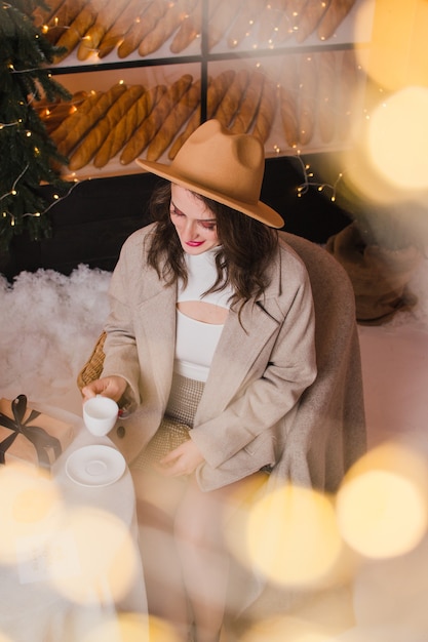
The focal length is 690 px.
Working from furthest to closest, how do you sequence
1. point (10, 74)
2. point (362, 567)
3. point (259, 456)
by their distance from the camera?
point (10, 74)
point (362, 567)
point (259, 456)

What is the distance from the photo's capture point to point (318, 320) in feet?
5.29

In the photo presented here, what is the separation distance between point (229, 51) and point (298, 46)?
300mm

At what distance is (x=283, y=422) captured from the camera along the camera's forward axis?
1631mm

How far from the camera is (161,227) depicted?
158 cm

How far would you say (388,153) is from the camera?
2.72 meters

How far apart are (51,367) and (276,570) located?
1.21 metres

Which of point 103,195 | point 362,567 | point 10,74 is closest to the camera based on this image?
point 362,567

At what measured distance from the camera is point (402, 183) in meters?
2.71

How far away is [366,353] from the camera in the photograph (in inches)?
107

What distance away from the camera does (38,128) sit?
244cm

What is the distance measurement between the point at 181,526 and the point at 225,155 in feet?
2.74

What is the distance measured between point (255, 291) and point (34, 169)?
1334mm

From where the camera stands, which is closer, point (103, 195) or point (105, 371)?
point (105, 371)

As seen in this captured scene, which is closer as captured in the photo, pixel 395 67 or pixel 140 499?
pixel 140 499

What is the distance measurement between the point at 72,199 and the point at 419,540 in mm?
1830

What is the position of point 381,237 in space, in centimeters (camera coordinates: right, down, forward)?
(66, -33, 271)

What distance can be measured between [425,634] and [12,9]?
6.98 ft

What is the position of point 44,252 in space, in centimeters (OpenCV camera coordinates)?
(-72, -29, 291)

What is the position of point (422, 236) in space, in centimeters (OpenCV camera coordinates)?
(87, -35, 287)

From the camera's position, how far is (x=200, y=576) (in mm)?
1563

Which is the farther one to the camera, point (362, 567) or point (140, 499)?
point (362, 567)

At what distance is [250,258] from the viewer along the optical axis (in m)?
1.49
